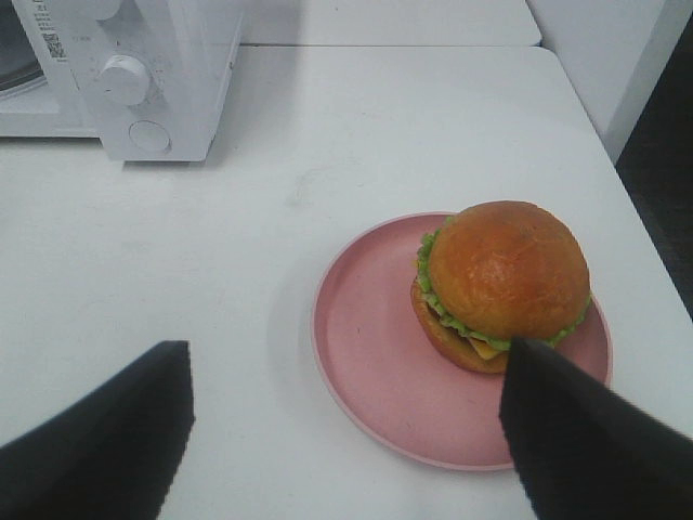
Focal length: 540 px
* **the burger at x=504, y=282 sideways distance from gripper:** Right: 100 millimeters.
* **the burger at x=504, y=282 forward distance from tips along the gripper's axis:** 195 millimeters.
